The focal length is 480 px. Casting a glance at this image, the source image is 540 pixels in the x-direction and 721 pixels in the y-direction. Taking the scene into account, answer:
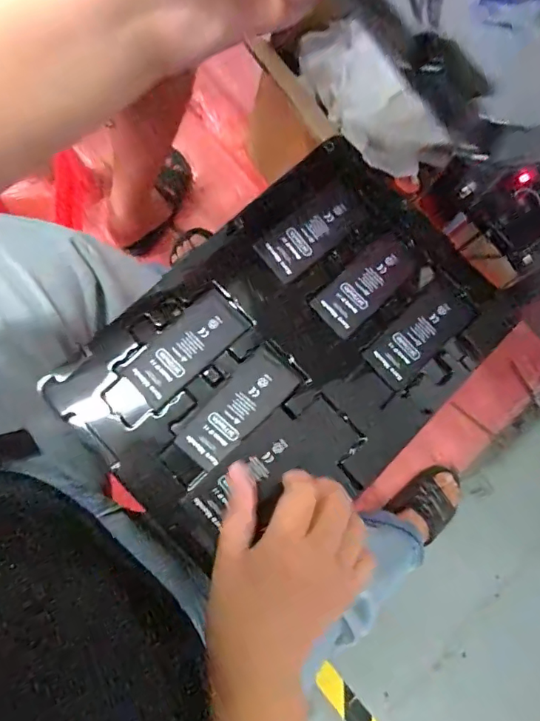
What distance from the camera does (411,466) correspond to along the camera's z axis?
1.000 m

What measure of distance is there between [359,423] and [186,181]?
2.695 feet

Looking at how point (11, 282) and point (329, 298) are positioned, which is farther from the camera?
point (11, 282)

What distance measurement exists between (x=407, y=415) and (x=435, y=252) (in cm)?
14.3

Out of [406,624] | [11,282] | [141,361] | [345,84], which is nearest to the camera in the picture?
[141,361]

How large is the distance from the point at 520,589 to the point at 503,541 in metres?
0.095

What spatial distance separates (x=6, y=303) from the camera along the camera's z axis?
440 mm

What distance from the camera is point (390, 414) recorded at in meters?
0.386

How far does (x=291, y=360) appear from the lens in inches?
14.96

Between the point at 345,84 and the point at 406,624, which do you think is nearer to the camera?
the point at 345,84

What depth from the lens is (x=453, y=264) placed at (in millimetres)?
414

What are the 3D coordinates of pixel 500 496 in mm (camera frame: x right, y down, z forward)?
(512, 302, 1074)

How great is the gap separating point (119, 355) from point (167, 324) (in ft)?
0.144

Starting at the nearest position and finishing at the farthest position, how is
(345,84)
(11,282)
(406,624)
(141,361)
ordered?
(141,361), (11,282), (345,84), (406,624)

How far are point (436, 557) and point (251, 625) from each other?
0.876 metres

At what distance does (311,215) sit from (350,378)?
0.461 feet

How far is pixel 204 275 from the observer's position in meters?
0.389

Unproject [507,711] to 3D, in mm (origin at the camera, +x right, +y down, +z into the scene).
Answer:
(456, 674, 928)

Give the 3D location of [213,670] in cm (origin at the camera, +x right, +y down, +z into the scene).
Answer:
(-3.2, 17.7, 27.7)

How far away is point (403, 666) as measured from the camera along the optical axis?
36.11 inches

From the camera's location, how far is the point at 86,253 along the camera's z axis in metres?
0.516

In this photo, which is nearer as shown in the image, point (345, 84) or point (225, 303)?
point (225, 303)

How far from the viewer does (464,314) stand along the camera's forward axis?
407 mm
